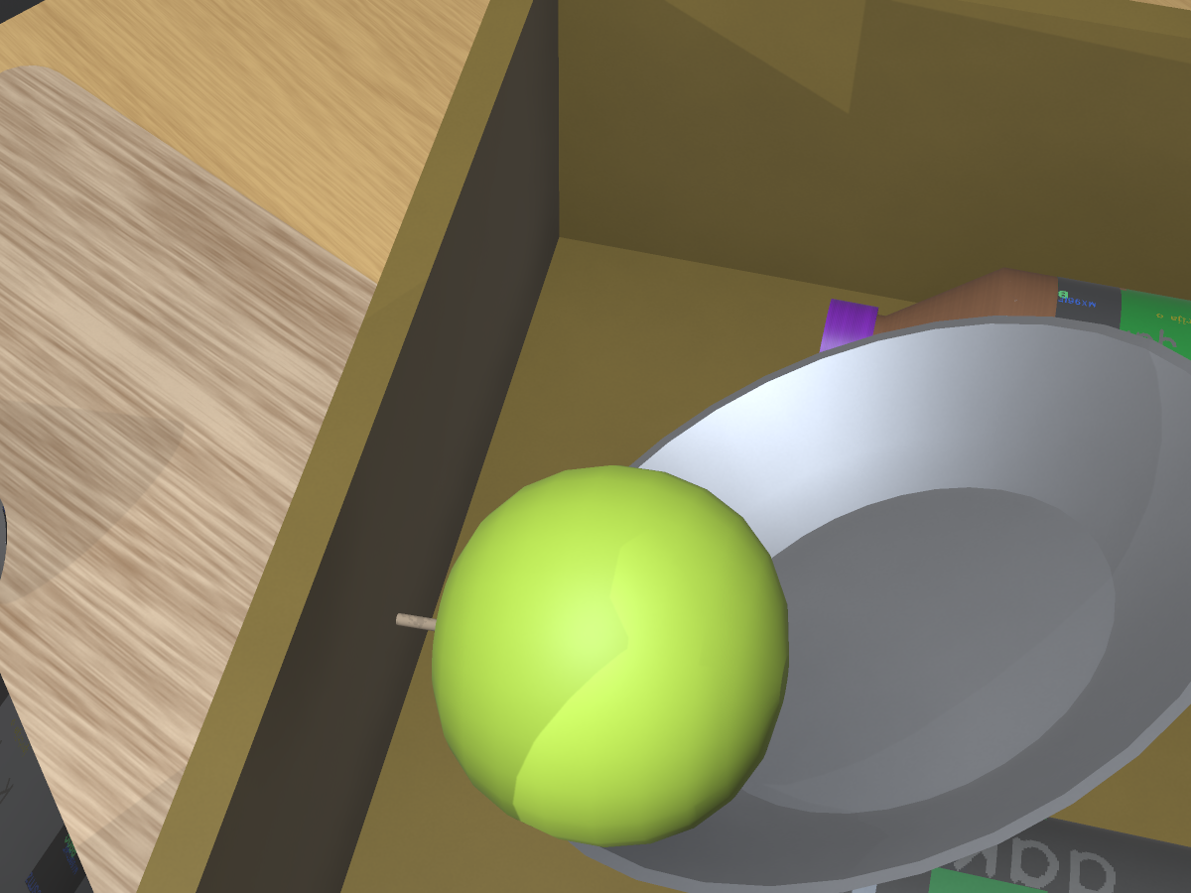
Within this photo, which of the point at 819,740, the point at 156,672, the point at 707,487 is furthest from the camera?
the point at 156,672

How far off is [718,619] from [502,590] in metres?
0.040

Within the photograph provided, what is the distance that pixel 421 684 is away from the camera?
0.546 m

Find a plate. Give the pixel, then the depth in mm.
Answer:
[946, 592], 461 mm

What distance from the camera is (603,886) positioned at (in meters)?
0.513

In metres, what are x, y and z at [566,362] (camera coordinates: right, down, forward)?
(-0.009, -0.025, 0.611)

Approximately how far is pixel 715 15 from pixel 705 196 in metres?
0.070

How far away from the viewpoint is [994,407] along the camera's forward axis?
489mm

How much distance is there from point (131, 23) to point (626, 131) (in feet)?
0.659

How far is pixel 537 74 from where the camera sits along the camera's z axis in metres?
0.556

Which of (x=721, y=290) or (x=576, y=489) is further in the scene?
(x=721, y=290)

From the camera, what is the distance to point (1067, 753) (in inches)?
15.84

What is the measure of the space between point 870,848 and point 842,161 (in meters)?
0.245

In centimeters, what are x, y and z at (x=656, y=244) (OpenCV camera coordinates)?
(1.9, -6.1, 63.3)

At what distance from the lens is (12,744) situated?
13.81 inches

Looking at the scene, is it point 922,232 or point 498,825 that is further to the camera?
point 922,232

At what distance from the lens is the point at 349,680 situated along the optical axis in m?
0.476

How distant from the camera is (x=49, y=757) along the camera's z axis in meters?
0.535
